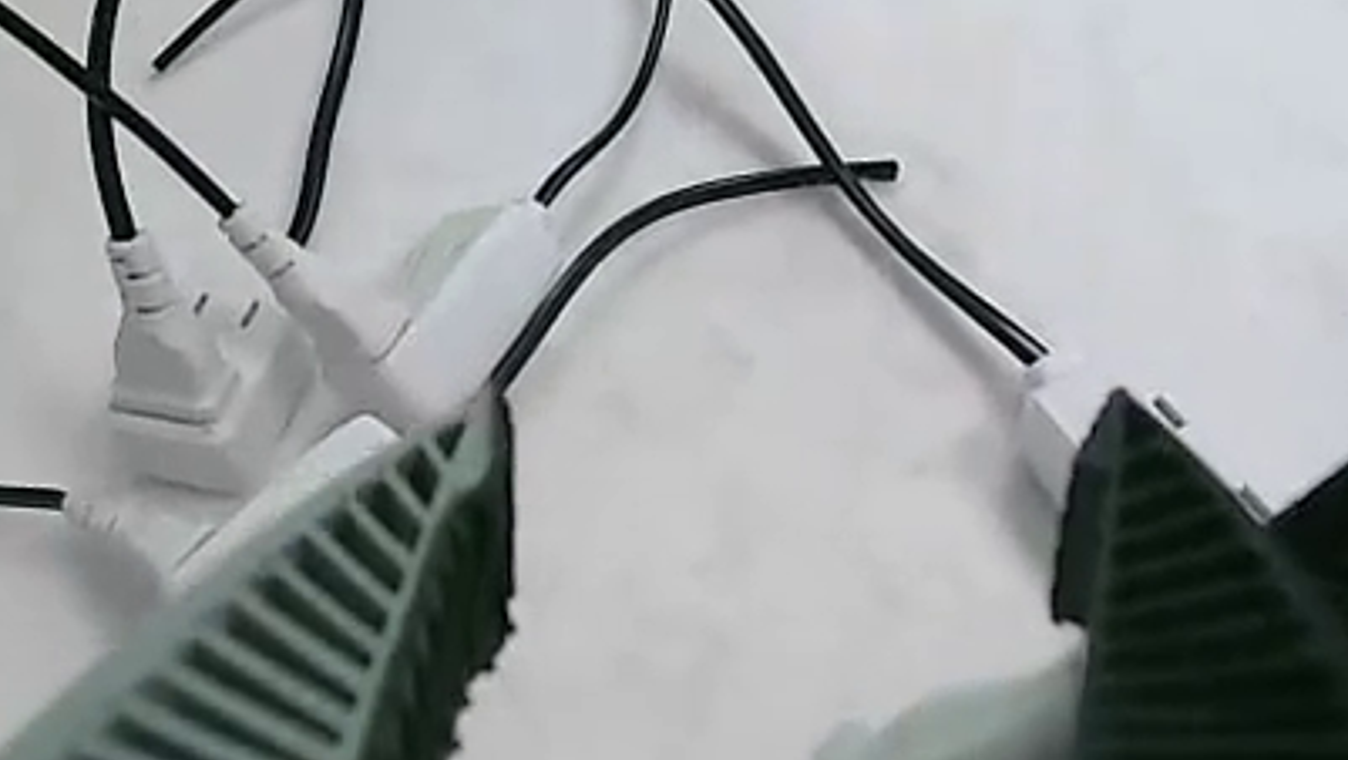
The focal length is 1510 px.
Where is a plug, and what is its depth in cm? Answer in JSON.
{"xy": [213, 381], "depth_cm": 31.9}
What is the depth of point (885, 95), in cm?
38.8
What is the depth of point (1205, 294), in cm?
34.0
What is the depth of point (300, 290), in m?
0.329
